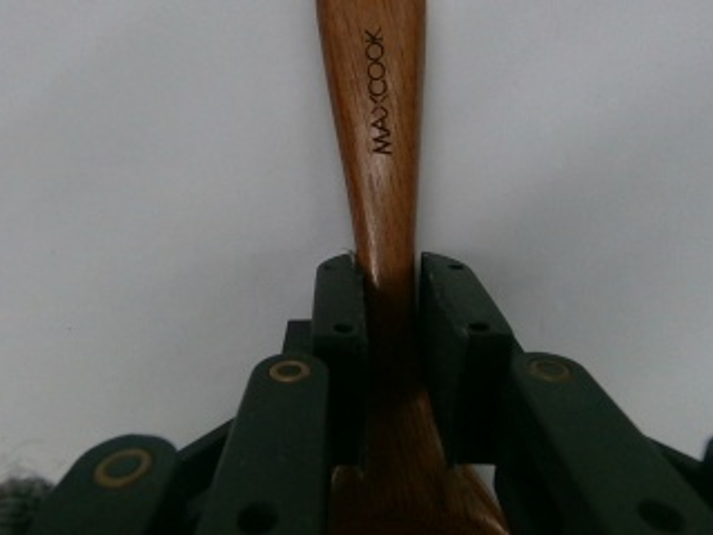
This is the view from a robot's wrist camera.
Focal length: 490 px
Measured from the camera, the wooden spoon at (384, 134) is 8.6 centimeters away.
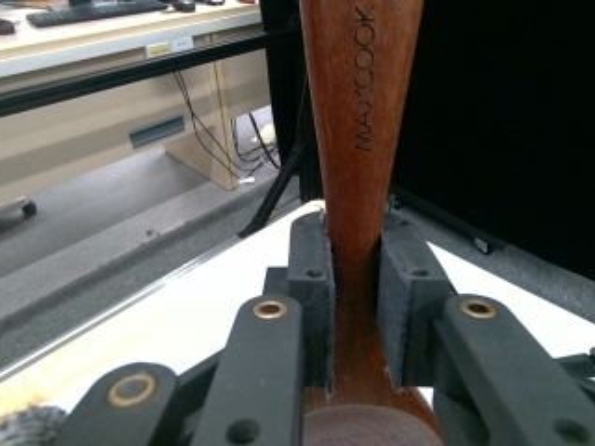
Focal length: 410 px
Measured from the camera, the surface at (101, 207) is 174.6 centimeters away.
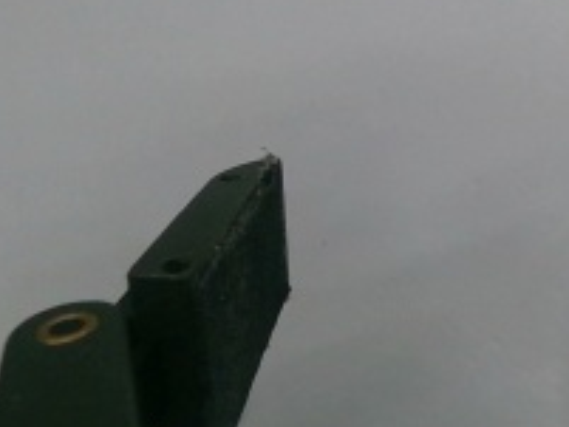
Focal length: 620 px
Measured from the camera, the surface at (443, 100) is 17.9 centimeters away.
